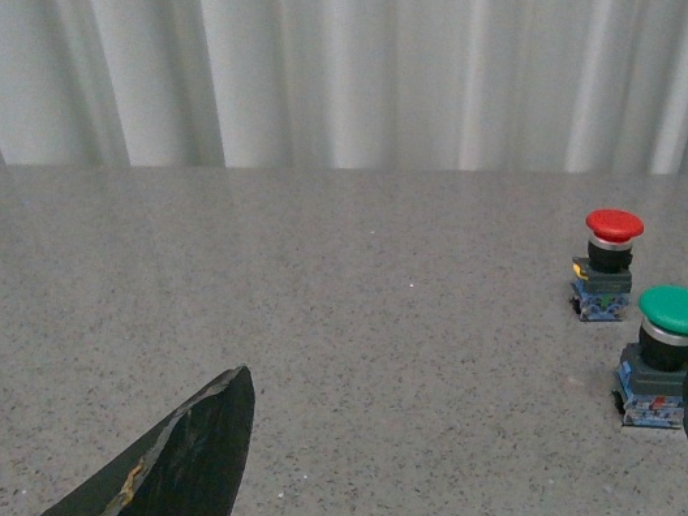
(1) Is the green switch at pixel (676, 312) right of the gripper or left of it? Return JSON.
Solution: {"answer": "right"}
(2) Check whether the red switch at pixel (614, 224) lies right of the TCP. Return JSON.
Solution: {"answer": true}
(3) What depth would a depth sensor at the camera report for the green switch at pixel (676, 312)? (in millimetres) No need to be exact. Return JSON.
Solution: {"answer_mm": 265}
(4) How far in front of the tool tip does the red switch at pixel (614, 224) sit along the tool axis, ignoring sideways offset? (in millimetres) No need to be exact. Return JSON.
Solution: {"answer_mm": 242}
